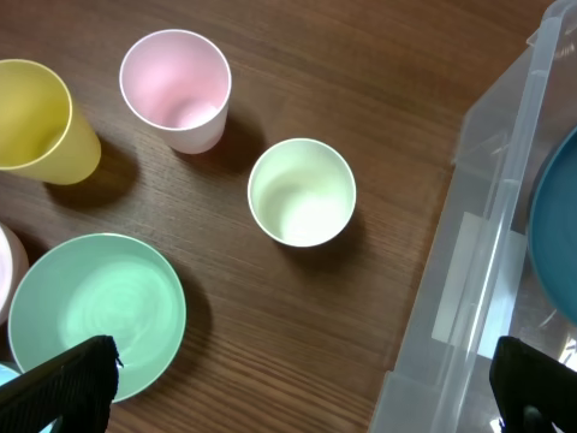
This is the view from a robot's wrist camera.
Q1. I need the depth offset of the spot at column 253, row 28 relative to the spot at column 479, row 322, please. Give it in cm. No need to be exact.
A1. 17

Q2. How far is the spot at column 569, row 19 from where the picture was taken in cm? No need to be exact.
A2. 27

Q3. camera to the spot at column 531, row 331 distance pls
Give it in cm. No need to be exact.
A3. 35

